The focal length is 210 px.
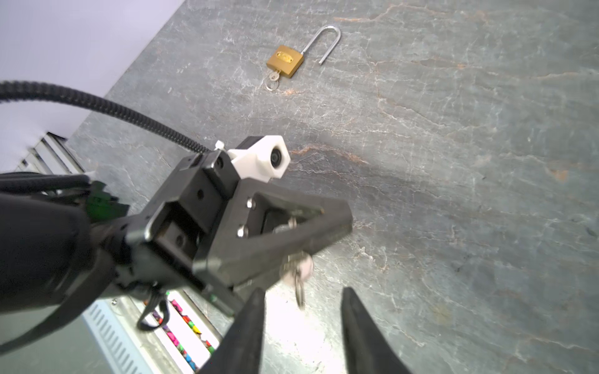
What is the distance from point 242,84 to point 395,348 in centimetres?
44.8

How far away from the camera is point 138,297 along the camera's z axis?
131 millimetres

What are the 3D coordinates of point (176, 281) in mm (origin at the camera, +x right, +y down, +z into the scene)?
(-72, 55, 120)

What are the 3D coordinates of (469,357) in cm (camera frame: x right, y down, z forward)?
(17.7, 17.6, 22.3)

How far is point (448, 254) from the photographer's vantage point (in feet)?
0.83

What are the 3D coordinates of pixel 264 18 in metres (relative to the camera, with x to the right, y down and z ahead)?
(-0.083, -0.324, 0.448)

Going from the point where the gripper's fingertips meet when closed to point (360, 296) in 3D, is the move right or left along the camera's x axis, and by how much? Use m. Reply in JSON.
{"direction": "right", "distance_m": 0.072}

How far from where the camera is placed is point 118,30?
0.49 meters

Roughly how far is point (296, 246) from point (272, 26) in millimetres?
465

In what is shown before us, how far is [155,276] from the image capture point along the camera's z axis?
0.409 ft

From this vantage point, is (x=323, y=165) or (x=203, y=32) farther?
(x=203, y=32)

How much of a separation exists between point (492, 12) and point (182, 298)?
63.5 centimetres

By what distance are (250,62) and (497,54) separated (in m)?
0.41

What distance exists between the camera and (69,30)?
43.8 centimetres

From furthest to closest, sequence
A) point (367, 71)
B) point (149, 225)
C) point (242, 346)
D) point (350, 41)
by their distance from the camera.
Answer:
point (350, 41) > point (367, 71) > point (149, 225) > point (242, 346)

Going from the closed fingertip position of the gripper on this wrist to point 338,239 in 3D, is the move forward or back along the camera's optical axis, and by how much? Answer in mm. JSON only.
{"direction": "forward", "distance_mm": 34}

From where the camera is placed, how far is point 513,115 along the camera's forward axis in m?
0.28

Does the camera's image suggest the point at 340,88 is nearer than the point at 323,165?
No

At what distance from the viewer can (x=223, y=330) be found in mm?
69

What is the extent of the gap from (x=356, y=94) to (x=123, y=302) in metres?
0.48

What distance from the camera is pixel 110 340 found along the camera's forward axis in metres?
0.32

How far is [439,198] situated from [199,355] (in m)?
0.38

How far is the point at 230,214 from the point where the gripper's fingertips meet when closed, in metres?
0.07

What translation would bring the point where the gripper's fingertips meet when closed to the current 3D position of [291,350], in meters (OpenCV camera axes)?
(-0.014, 0.147, 0.166)

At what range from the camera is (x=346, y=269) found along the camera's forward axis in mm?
273

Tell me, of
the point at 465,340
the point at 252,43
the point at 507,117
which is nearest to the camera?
the point at 465,340

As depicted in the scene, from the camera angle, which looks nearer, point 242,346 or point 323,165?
point 242,346
